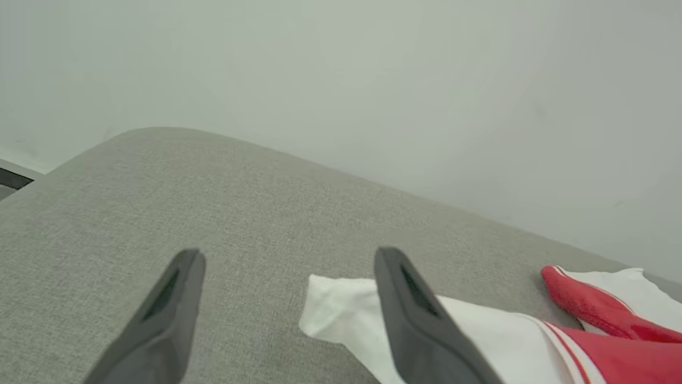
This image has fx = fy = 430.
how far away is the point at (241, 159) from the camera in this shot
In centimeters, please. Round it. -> 40 centimeters
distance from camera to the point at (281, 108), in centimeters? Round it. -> 61 centimeters
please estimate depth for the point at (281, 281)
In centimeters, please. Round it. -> 26 centimeters
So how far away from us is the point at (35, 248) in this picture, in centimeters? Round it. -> 23 centimeters
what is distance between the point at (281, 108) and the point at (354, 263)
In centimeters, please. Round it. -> 37 centimeters
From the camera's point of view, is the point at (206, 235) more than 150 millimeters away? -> yes
